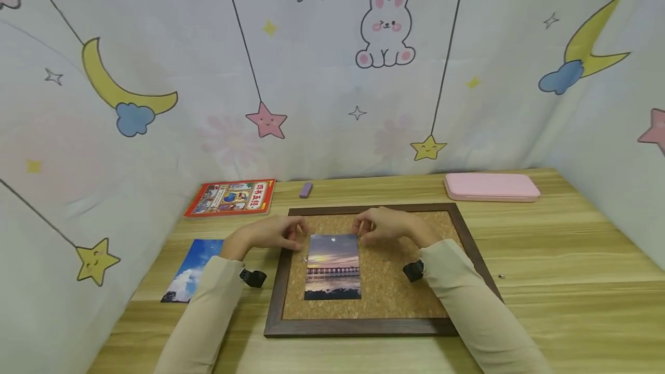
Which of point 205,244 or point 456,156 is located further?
point 456,156

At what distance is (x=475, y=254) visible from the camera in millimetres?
498

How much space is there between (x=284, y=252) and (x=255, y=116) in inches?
13.77

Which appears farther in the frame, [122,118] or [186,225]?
[186,225]

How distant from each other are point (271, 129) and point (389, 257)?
41.9 cm

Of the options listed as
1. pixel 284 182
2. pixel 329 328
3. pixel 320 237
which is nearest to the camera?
pixel 329 328

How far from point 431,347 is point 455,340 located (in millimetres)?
41

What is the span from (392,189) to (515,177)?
307mm

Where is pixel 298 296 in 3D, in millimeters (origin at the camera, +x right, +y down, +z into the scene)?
(-69, 220, 458)

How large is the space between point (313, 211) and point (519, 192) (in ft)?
1.620

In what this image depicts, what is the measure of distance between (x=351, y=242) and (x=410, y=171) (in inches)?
12.05

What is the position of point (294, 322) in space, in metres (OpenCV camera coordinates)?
(-0.071, 0.251, 0.425)

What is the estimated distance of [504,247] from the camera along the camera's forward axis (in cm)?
52.1

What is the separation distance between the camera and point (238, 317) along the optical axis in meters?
0.444

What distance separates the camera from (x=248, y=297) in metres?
0.472

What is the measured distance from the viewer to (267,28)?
18.25 inches

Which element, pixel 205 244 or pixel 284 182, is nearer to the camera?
pixel 205 244

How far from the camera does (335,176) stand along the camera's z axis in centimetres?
73.5

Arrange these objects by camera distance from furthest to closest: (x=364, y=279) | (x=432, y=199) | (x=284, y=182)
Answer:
(x=284, y=182) → (x=432, y=199) → (x=364, y=279)

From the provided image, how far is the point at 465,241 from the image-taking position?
52.3cm

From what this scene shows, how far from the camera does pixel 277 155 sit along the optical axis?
67.2cm

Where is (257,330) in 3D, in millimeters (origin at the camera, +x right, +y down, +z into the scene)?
(-134, 267, 427)

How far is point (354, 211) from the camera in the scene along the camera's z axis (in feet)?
1.994
